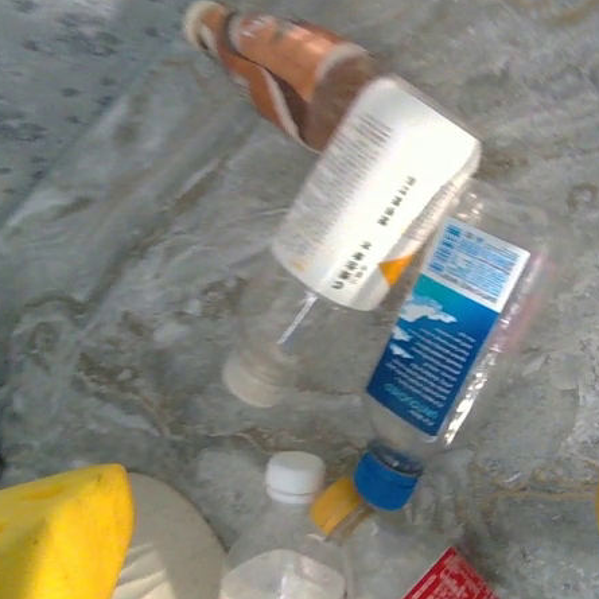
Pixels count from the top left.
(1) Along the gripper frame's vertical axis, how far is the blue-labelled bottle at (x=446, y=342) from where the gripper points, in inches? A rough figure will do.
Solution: Move 2in down.
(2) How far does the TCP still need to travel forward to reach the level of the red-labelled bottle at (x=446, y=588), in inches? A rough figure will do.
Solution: Looks like 3in.
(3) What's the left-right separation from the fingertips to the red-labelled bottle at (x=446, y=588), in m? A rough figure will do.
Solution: I'd say 0.04m to the right.
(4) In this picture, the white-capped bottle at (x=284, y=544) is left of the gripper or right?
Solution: The answer is left.
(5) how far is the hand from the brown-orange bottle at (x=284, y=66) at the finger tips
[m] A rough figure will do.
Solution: Roughly 0.23m.
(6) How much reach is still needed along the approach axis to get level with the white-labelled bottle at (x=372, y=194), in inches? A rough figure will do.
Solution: The white-labelled bottle at (x=372, y=194): 6in.
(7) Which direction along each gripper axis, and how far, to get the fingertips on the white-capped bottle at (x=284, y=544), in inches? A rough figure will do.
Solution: The gripper should go 2in to the left, 7in down and 5in forward.
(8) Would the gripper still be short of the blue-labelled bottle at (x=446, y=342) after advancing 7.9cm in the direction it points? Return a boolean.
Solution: True
